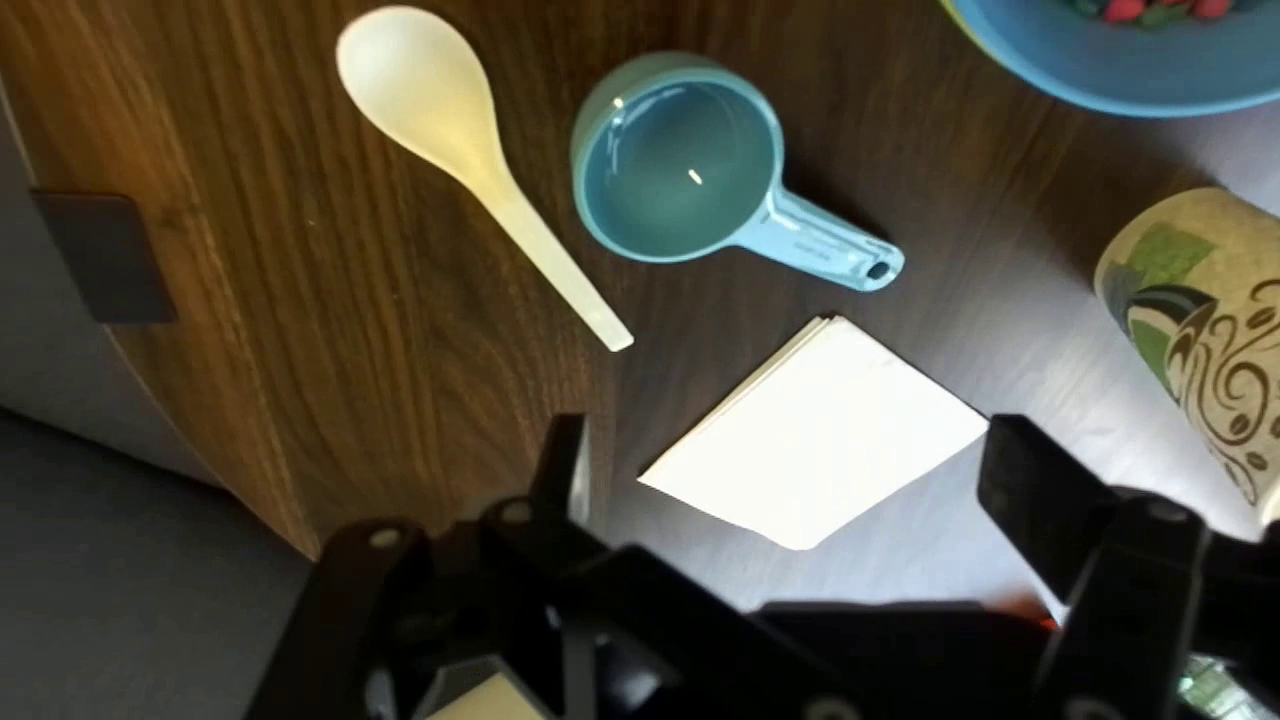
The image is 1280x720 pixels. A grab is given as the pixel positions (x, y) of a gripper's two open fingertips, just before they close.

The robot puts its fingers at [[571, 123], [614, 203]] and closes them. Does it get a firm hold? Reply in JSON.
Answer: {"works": false, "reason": "too_narrow"}

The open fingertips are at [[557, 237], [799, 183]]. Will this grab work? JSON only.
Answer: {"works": false, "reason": "slips"}

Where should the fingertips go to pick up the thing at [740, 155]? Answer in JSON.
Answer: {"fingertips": [[544, 185], [795, 85]]}

